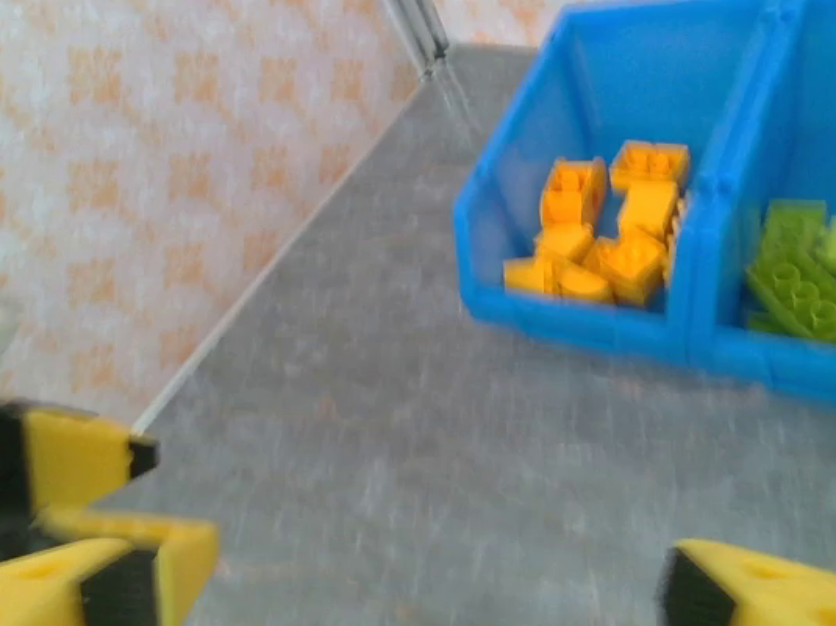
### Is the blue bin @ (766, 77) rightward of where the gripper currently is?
yes

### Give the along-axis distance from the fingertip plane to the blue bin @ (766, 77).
30.9 cm

